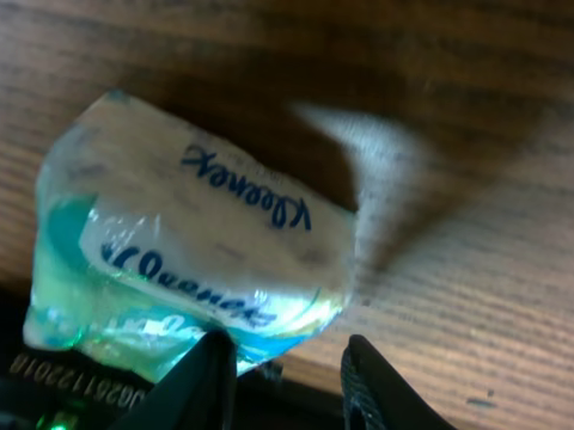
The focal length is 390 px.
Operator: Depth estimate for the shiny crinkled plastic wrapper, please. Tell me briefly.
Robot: Looks like 66 millimetres.
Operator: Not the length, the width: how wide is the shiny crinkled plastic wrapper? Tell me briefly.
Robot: Best guess: 60 millimetres.
